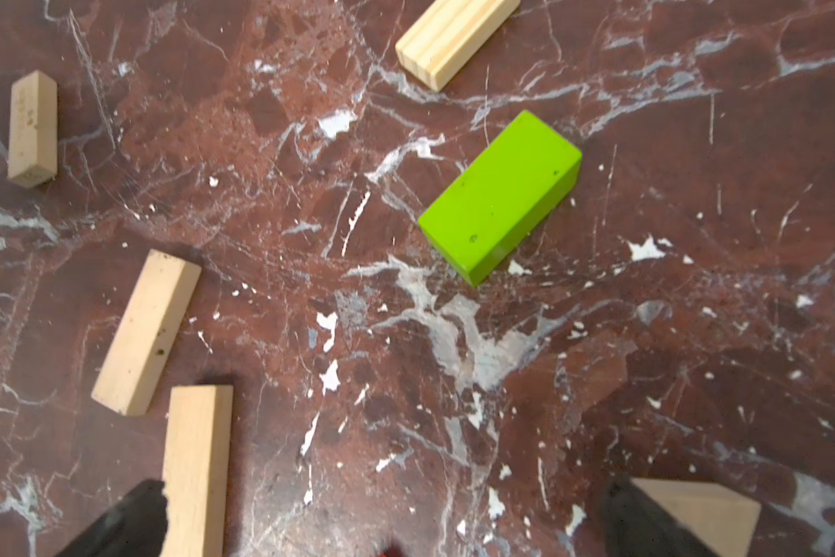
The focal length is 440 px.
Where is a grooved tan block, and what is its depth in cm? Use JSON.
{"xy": [458, 24], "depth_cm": 21.4}
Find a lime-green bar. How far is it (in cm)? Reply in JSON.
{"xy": [501, 200], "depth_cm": 17.0}
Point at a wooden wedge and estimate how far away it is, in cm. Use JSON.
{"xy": [717, 522], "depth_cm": 13.1}
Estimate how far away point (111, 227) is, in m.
0.267
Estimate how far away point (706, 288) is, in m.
0.167
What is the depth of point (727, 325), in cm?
16.2
